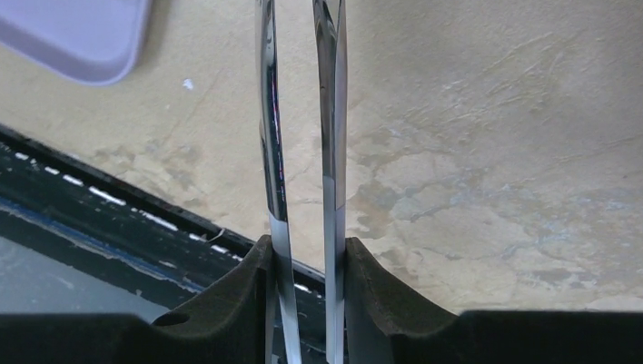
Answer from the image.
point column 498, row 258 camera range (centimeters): 24.9
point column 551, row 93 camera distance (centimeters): 17.8
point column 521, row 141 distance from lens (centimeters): 19.5
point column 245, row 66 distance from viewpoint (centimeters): 19.6
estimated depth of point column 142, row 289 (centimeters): 33.8
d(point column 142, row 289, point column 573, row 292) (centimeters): 33.4
